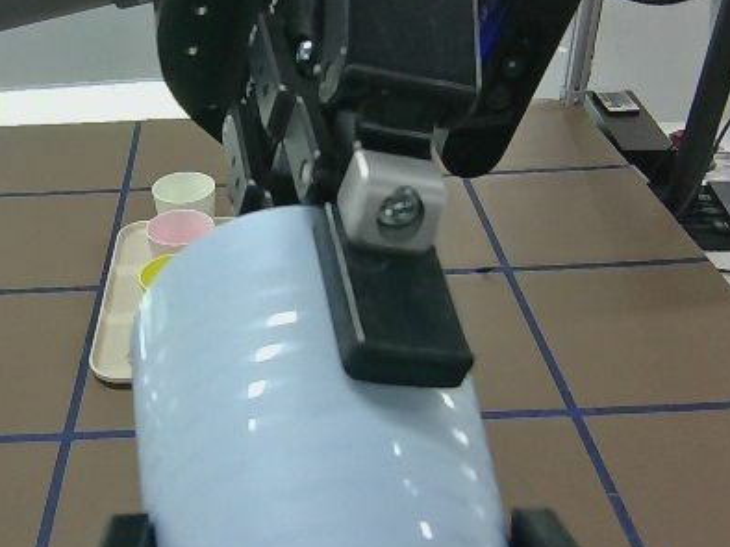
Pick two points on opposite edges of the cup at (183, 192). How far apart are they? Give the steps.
Actual size ≈ 7.7 cm
Opposite edges: (152, 190), (213, 194)
Size in pixels = √((213 - 152)² + (194 - 190)²) = 61 px
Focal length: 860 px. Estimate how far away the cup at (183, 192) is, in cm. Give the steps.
Distance = focal length × actual size / size in pixels = 860 × 7.7 / 61 = 108.6 cm
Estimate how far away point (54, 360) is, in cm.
90.7
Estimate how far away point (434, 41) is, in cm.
16.0
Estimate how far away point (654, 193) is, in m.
1.242
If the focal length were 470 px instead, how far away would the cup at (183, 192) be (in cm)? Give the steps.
Distance = focal length × actual size / size in pixels = 470 × 7.7 / 61 = 59.3 cm
